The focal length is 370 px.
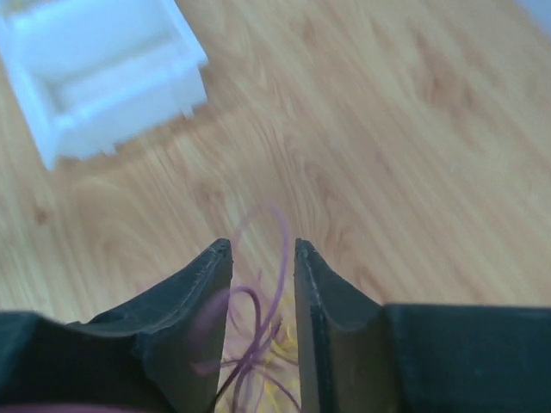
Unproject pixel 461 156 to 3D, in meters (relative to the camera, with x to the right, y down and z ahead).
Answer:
(0.194, -0.052, 0.383)

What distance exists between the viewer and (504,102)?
1.314 feet

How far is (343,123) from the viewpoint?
1.293 feet

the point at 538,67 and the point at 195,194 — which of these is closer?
the point at 195,194

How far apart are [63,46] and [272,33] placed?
0.223 metres

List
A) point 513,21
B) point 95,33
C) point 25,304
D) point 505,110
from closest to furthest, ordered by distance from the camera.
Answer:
point 25,304 < point 95,33 < point 505,110 < point 513,21

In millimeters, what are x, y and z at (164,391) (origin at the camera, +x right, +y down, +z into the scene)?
(-19, 32, 64)

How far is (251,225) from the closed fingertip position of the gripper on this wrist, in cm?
21.3

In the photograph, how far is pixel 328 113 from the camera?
15.64 inches

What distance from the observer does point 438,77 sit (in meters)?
0.410

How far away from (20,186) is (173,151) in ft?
0.524

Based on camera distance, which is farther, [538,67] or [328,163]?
[538,67]

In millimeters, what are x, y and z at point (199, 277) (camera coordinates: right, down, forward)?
(-21, 19, 101)

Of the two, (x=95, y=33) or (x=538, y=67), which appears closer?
(x=95, y=33)

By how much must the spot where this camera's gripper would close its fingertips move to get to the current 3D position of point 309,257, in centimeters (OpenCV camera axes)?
(1.8, -0.1, -3.1)

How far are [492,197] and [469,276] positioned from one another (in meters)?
0.086

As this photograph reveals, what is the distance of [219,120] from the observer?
0.395 m

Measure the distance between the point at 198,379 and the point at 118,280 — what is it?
293 millimetres

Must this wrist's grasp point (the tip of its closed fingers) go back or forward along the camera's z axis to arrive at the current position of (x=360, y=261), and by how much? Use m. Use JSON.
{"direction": "forward", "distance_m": 0.202}

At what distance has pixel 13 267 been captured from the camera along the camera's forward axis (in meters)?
0.350

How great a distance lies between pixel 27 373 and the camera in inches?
1.31

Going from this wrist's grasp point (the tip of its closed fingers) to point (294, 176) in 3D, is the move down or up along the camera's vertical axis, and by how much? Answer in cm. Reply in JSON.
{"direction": "up", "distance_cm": 4.7}

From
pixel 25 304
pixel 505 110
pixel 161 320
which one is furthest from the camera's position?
pixel 505 110

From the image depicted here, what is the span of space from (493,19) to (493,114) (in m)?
0.129

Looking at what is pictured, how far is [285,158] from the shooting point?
0.382m

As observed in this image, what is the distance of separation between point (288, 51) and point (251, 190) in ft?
0.568

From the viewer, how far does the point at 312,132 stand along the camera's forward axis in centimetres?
39.1
